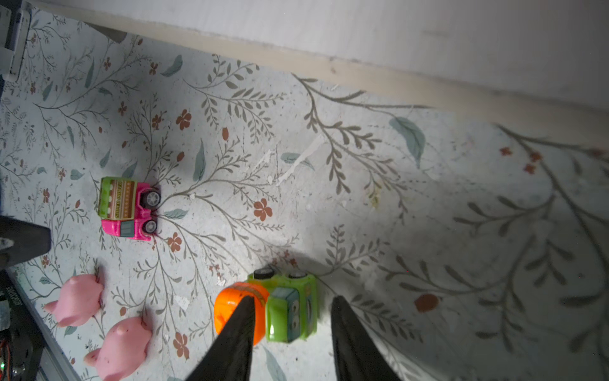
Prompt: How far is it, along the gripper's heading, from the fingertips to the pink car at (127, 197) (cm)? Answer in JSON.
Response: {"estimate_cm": 8.5}

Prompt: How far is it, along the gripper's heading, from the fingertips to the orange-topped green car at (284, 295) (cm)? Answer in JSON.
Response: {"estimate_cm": 1.0}

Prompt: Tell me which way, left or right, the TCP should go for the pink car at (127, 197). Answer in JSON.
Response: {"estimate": "left"}

